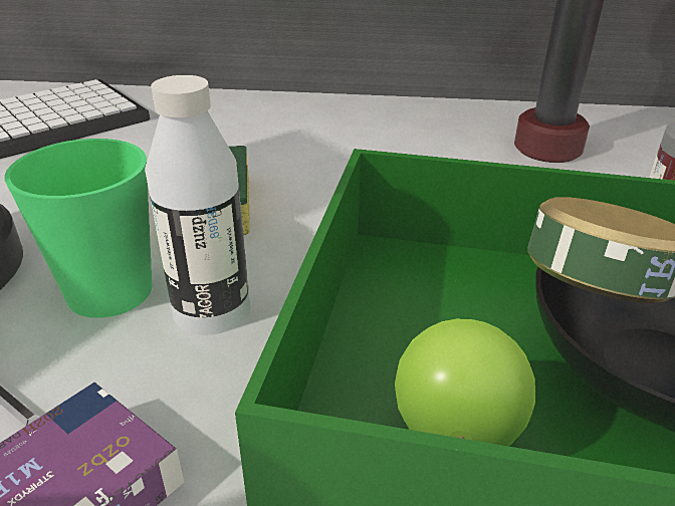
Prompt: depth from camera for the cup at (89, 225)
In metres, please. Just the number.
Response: 0.364

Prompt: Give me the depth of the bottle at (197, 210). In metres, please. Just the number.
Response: 0.348

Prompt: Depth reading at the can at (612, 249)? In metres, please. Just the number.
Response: 0.308

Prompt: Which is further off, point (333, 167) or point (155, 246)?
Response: point (333, 167)

